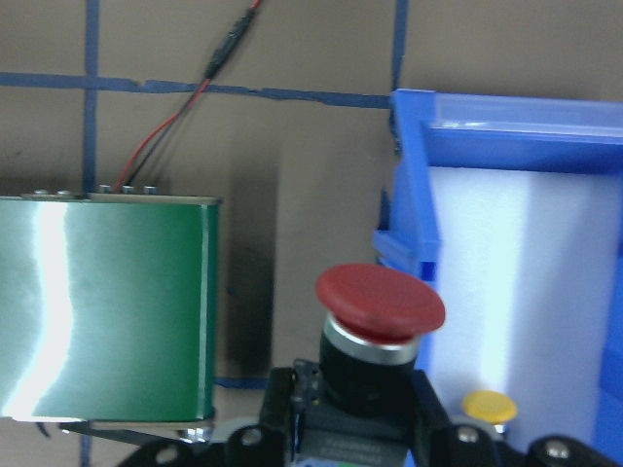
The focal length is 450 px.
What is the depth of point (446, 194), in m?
0.342
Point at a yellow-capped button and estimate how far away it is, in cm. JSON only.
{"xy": [494, 408], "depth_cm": 34.7}
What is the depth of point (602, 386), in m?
0.358
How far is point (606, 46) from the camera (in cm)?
36.2
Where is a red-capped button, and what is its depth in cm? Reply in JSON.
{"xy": [380, 302], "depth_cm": 13.6}
